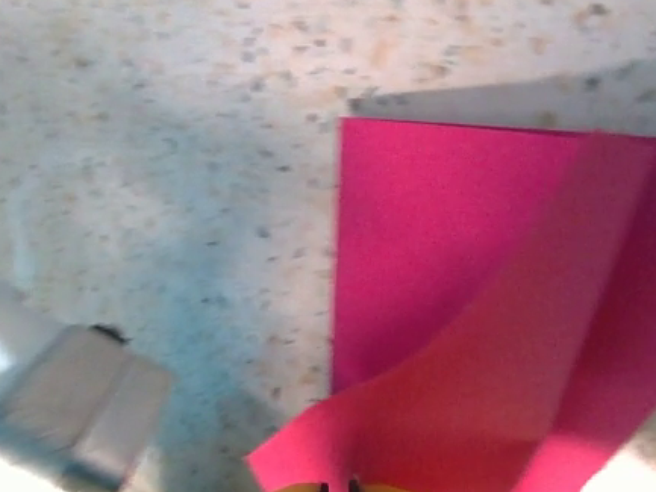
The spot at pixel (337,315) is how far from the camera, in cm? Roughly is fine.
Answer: 14 centimeters or so.
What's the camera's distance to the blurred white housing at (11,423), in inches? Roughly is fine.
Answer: Looks like 4 inches.
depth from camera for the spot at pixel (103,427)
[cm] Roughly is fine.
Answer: The camera is 10 centimeters from the spot at pixel (103,427).
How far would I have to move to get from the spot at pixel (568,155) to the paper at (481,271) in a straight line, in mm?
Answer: It's about 26 millimeters.
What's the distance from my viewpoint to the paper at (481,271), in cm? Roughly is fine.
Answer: 11 centimeters or so.
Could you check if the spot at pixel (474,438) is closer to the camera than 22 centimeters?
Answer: yes
